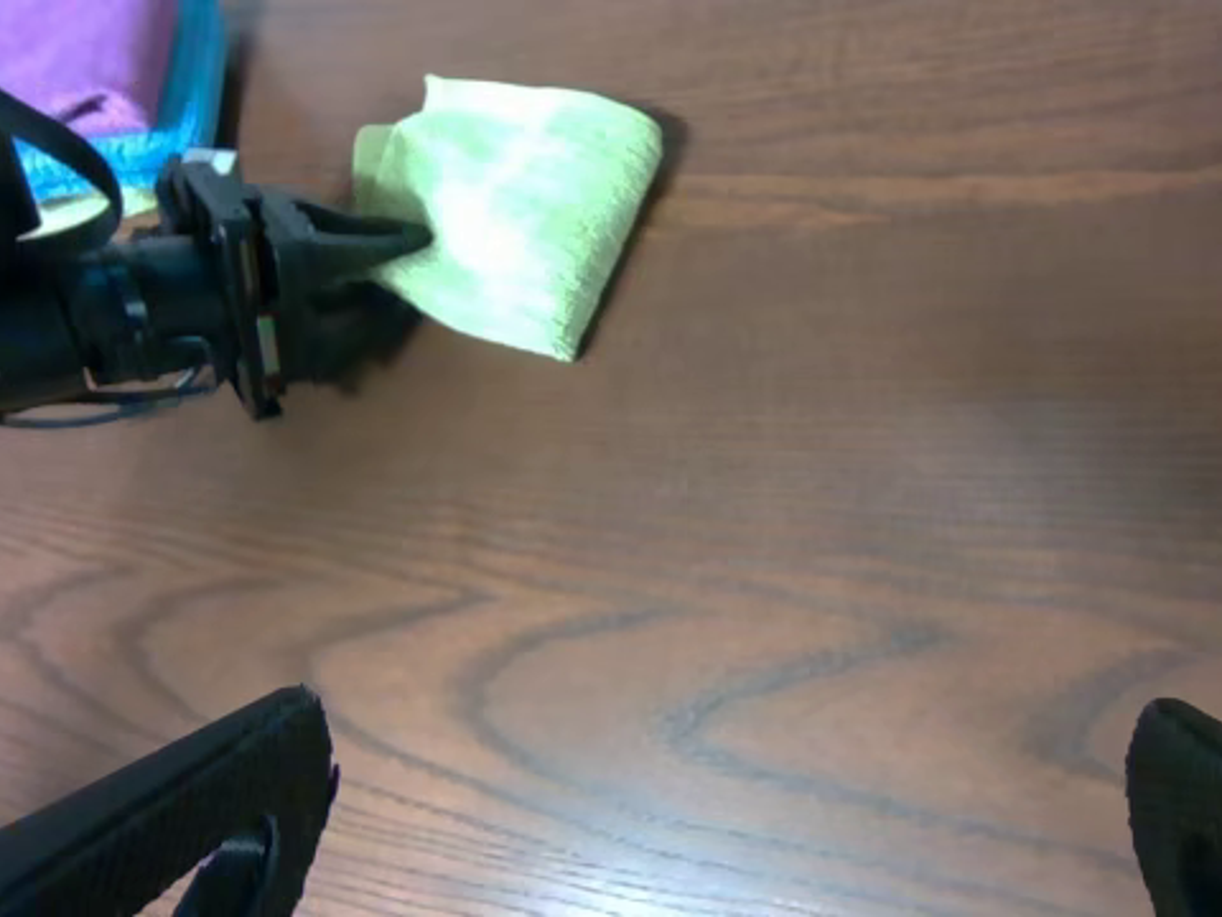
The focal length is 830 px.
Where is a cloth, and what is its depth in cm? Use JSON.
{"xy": [515, 166], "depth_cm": 38.6}
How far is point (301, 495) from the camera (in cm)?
42.0
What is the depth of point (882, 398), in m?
0.342
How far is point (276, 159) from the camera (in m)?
0.516
